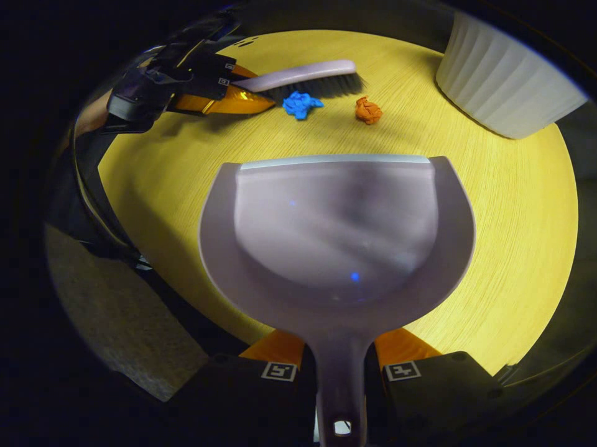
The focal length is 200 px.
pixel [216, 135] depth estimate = 22.8 cm.
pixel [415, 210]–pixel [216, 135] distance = 25.8 cm.
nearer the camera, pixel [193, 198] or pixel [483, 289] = Pixel [483, 289].
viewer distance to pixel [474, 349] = 11.7 cm.
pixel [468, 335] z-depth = 12.5 cm.
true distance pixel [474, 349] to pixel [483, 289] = 9.7 cm.
